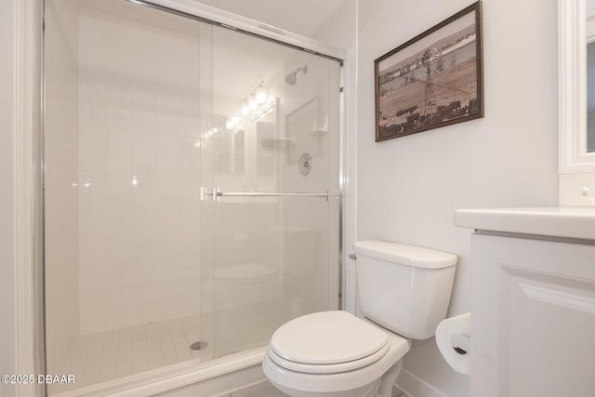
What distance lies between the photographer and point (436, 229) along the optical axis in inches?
47.3

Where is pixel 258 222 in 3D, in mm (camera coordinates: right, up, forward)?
(-234, -147, 1664)

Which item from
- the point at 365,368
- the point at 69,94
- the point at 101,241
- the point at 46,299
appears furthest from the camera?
the point at 101,241

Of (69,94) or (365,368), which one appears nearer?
(365,368)

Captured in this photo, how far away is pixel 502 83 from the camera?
98 centimetres

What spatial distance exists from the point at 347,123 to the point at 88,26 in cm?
184

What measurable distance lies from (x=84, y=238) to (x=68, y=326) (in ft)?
1.82

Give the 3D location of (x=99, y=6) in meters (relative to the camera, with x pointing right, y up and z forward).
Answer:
(-1.30, 1.26, 1.80)

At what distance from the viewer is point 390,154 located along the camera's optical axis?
4.70ft

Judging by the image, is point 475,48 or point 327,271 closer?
point 475,48

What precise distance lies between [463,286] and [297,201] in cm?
100

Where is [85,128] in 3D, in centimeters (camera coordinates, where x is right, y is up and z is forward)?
(-142, 47, 183)

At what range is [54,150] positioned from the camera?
1315 mm

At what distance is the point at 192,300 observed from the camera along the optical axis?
7.06 ft

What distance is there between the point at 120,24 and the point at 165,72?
15.4 inches

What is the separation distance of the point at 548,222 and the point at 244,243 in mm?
1397

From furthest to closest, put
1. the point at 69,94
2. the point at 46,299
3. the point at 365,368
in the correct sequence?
the point at 69,94 → the point at 46,299 → the point at 365,368

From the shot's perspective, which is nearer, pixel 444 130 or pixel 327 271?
pixel 444 130

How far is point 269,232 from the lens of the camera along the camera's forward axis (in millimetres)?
1699

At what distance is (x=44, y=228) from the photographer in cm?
113

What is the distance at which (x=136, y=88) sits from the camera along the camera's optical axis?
1.98m

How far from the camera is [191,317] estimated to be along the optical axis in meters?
2.13

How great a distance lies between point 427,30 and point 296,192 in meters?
1.07
